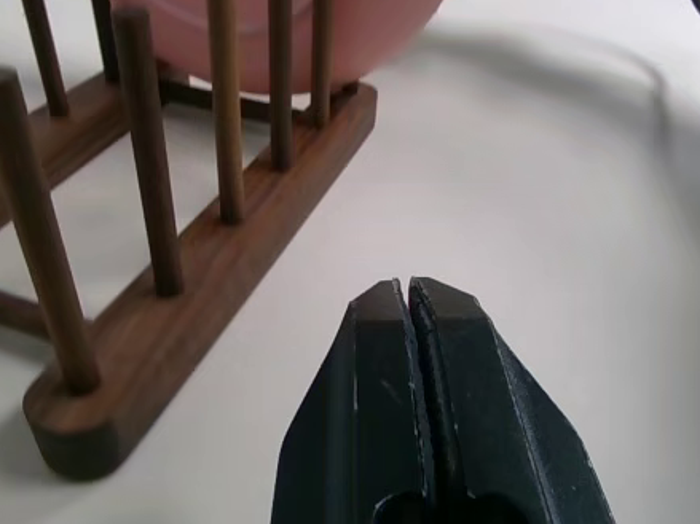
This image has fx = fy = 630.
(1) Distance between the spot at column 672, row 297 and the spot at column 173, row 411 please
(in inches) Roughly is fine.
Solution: That's roughly 7 in.
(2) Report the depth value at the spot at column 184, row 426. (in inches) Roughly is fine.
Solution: That's 7 in.
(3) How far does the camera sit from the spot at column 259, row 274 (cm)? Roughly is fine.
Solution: About 22 cm from the camera.
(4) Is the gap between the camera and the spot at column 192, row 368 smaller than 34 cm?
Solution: yes
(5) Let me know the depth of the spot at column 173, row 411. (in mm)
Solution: Roughly 175 mm from the viewpoint.
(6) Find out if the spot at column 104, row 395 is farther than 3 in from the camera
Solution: yes
